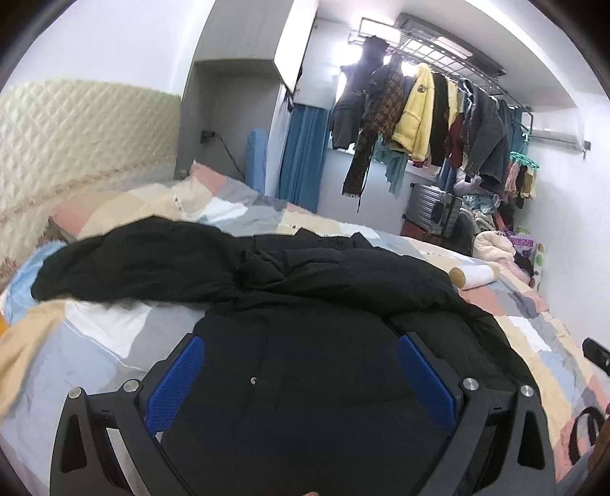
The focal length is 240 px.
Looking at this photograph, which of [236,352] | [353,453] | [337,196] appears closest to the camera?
[353,453]

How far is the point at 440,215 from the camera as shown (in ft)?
5.753

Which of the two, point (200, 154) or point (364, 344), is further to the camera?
point (200, 154)

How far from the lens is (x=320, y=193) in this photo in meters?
2.304

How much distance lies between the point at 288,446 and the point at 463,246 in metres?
2.204

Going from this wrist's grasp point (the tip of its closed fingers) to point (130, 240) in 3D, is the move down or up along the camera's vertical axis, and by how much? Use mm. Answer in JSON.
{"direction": "up", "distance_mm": 80}

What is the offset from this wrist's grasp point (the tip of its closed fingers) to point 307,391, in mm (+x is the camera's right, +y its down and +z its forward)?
(6, 95, 88)

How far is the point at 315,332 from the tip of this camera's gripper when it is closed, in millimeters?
178

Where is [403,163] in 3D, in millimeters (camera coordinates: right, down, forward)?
(811, -816, 1633)

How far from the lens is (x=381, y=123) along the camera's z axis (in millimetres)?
1052

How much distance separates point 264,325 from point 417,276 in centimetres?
28.2

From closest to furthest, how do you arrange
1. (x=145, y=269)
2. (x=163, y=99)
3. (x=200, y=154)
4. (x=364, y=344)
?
(x=364, y=344) → (x=145, y=269) → (x=163, y=99) → (x=200, y=154)

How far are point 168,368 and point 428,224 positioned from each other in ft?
7.160

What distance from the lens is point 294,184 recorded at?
7.040ft

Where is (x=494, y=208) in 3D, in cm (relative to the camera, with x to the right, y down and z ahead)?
(181.0, -53.2, 160.4)

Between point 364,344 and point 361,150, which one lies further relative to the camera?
point 361,150

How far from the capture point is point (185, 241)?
38.3 cm

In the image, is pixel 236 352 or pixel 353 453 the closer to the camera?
pixel 353 453

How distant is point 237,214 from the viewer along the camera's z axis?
2.630 ft

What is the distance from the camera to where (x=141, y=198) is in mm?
546

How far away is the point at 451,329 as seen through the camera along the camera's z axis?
1.113 feet

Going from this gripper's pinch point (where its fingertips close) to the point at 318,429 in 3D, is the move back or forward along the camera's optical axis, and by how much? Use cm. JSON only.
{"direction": "forward", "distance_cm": 4.6}

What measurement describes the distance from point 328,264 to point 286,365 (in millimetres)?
173

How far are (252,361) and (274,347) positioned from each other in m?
0.036

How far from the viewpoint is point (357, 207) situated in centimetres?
236.5

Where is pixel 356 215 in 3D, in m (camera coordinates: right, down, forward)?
(0.574, -0.531, 2.408)

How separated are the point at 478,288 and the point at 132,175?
54.18 inches
